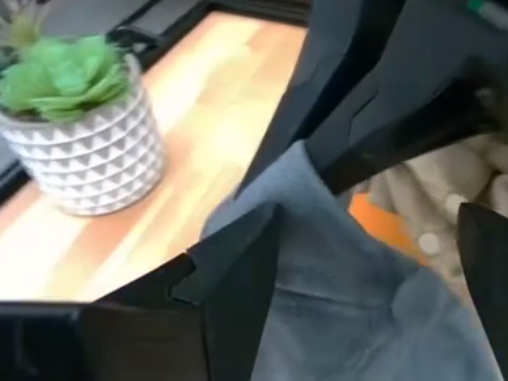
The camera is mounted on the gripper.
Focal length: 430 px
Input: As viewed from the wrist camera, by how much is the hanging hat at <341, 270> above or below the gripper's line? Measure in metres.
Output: down: 0.021 metres
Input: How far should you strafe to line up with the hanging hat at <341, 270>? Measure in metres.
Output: left: 0.003 metres
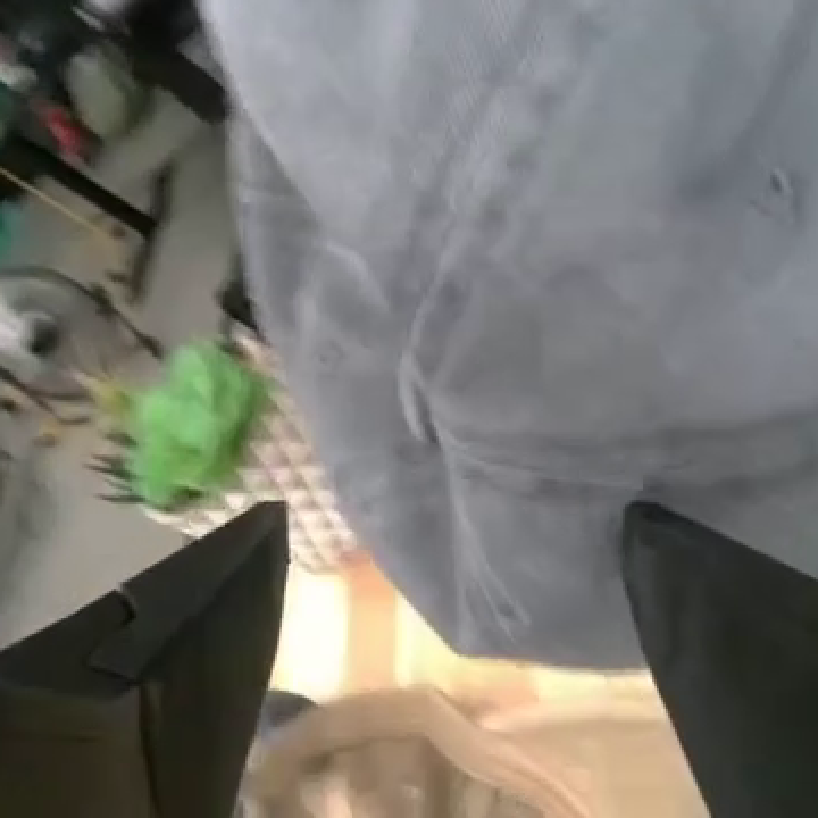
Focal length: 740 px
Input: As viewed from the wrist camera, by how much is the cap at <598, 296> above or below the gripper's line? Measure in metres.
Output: up: 0.036 metres
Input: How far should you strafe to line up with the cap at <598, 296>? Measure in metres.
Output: right: 0.021 metres
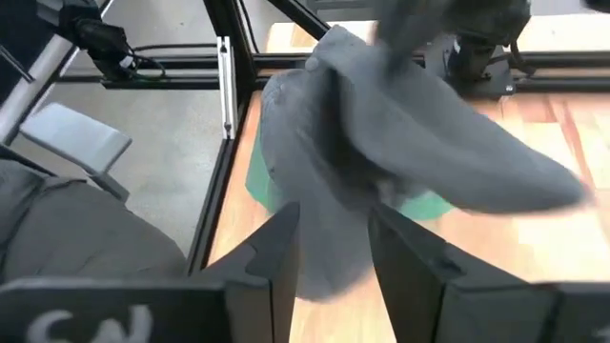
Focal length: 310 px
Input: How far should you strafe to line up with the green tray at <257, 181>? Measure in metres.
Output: left: 0.068 metres
